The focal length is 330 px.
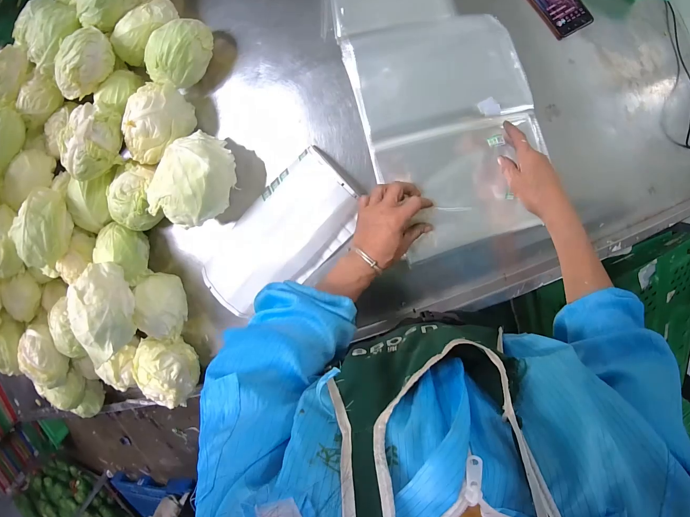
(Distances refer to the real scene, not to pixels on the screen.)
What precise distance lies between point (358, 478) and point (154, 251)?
1.834ft

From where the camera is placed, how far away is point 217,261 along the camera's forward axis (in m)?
0.511

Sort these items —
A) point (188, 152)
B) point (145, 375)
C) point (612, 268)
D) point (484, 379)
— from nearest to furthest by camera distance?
1. point (484, 379)
2. point (188, 152)
3. point (145, 375)
4. point (612, 268)

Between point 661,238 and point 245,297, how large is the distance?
3.320 feet

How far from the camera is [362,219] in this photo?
45.4cm

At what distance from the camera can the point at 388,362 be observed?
304mm

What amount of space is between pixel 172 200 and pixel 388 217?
298mm

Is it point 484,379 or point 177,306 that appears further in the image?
point 177,306

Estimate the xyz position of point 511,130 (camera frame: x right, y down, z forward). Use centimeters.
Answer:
(21.7, -17.6, 37.2)

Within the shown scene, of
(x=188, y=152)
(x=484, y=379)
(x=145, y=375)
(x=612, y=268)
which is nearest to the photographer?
(x=484, y=379)

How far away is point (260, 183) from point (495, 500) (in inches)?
19.91

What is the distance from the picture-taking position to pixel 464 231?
481 mm

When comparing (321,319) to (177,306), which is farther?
(177,306)

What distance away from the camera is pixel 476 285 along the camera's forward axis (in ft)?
1.594

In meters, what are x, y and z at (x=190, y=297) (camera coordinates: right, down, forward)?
(-0.285, 0.070, 0.545)

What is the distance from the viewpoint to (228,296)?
50.6cm

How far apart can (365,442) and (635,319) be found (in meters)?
0.321

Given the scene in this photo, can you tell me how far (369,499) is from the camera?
0.158 meters

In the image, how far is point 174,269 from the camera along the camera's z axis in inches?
21.93

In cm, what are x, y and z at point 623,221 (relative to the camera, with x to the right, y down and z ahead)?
(49.2, -7.1, 41.9)

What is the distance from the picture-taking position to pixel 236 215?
0.533 m

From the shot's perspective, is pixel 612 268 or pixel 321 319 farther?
pixel 612 268

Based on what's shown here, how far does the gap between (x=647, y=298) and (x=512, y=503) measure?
0.733 meters
